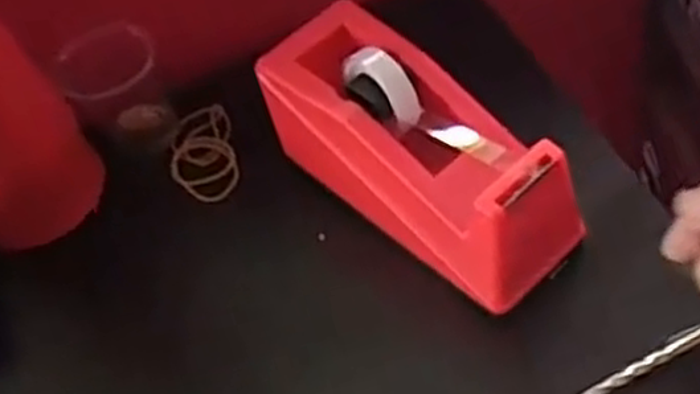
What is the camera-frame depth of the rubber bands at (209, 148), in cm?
47.3
